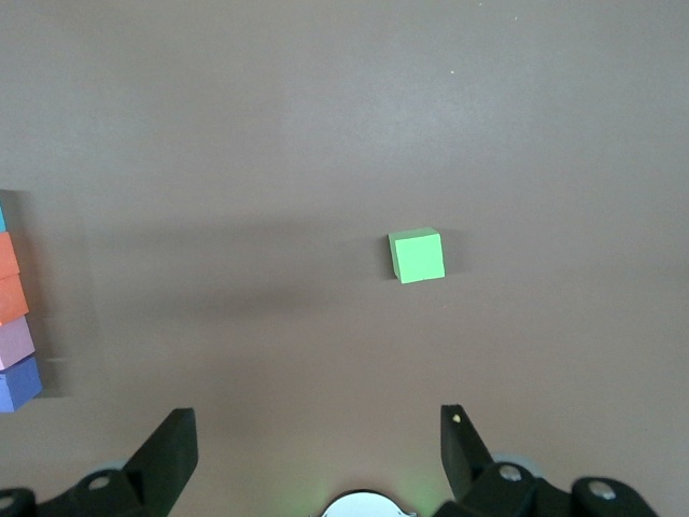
| measured depth of the green cube at pixel <417, 255> | 546 mm |
| the surface at <430, 81> z distance from camera | 548 mm |
| the surface at <314, 19> z distance from camera | 530 mm |
| Distance (the surface at <314, 19>, the green cube at pixel <417, 255>) | 330 mm |
| farthest of the surface at <125, 86> and the surface at <666, 461> | the surface at <666, 461> |
| the surface at <430, 81> ↔ the surface at <94, 187> distance | 485 mm |
| the surface at <629, 35> camera depth | 535 mm |
| depth to the surface at <94, 187> | 579 mm |
